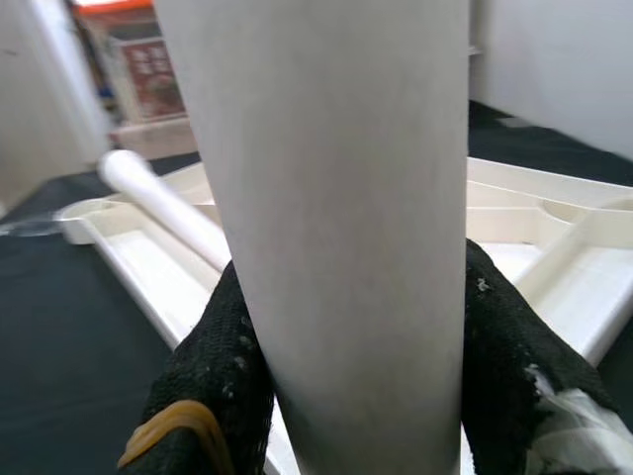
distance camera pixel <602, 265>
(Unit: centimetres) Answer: 30.8 cm
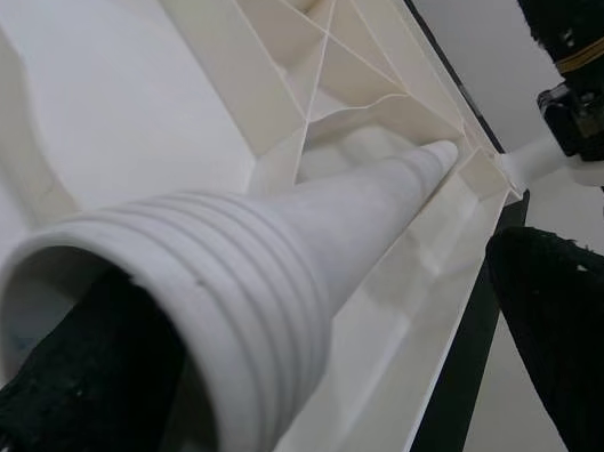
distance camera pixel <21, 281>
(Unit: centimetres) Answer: 6.7 cm
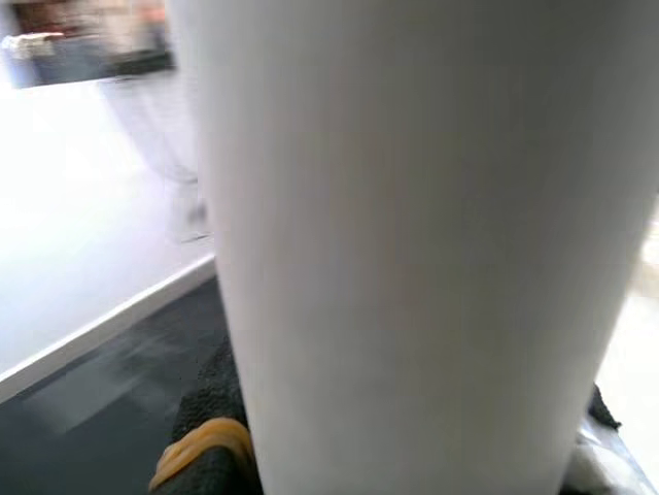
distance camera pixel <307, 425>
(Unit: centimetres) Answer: 6.3 cm
